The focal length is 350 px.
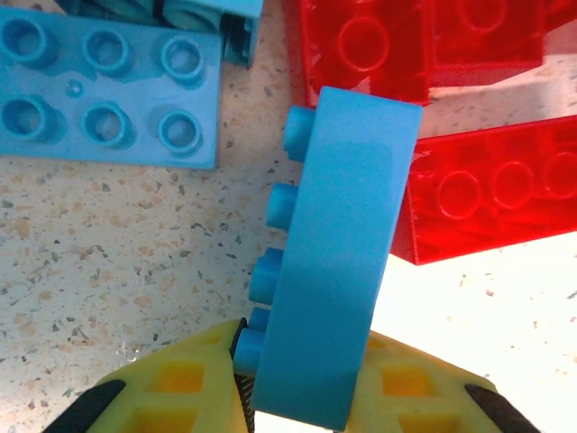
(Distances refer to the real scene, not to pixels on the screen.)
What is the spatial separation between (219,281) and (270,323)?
0.044m

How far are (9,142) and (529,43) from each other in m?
0.127

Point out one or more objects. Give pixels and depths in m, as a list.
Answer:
- light blue brick (338, 253): 0.063 m

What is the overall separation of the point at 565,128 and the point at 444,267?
52 mm

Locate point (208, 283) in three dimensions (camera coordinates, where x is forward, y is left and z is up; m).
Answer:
(0.105, 0.024, -0.020)

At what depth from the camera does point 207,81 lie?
3.20 inches

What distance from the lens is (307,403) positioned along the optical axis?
0.211 ft

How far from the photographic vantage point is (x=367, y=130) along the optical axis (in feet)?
0.206

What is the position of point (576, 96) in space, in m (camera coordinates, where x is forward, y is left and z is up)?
(0.119, -0.099, 0.041)

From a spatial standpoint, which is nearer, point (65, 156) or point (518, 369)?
point (65, 156)

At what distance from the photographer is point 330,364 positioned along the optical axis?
64mm

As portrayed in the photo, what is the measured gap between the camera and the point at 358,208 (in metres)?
0.063

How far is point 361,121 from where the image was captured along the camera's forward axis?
0.206 feet

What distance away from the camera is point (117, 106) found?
78mm

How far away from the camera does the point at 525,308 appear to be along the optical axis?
4.84 inches

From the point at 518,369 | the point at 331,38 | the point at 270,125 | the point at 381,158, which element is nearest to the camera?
the point at 381,158

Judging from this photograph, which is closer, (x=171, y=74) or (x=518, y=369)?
(x=171, y=74)

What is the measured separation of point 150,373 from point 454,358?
102 mm
